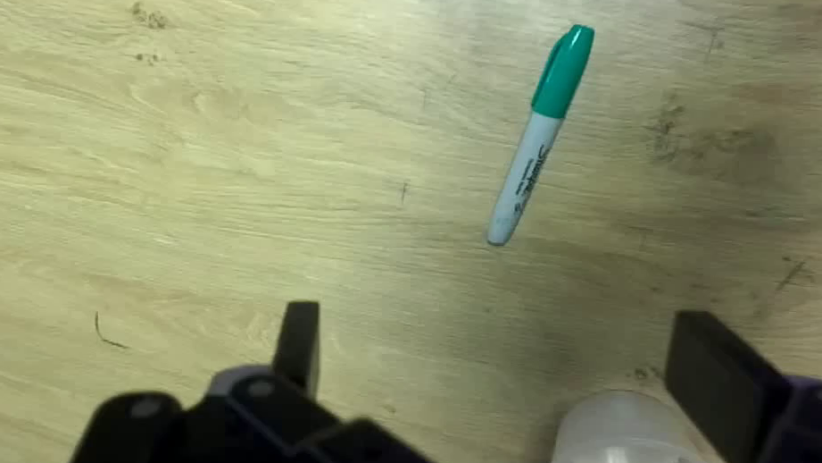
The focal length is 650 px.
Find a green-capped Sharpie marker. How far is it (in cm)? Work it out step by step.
Location: (537, 138)
Endpoints: (497, 245), (581, 25)
Size in pixels = sqrt((581 - 497)^2 + (245 - 25)^2) = 235 px
Physical size ≈ 14.1 cm
Distance = focal length * physical size / size in pixels = 650 * 14.1 / 235 = 39.0 cm
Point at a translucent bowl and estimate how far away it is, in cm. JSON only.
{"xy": [620, 434], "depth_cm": 41.5}
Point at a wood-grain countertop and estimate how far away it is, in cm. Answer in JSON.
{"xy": [95, 215], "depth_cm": 50.5}
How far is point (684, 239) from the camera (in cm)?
40.4
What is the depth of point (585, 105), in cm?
38.6
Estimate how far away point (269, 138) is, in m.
0.44
